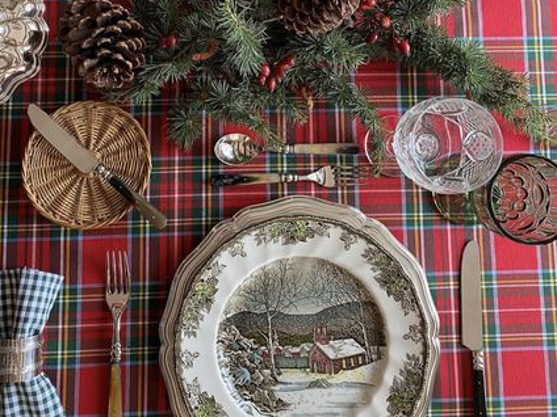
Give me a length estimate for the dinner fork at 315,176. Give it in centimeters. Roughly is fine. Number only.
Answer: 17
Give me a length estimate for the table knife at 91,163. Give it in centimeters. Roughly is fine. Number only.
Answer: 18
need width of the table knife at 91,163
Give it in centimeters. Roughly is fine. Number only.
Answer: 2
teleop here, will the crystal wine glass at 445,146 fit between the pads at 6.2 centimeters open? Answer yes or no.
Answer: no
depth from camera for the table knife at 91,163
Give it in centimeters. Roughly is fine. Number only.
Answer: 115
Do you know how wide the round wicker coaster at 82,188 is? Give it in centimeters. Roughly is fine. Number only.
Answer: 14
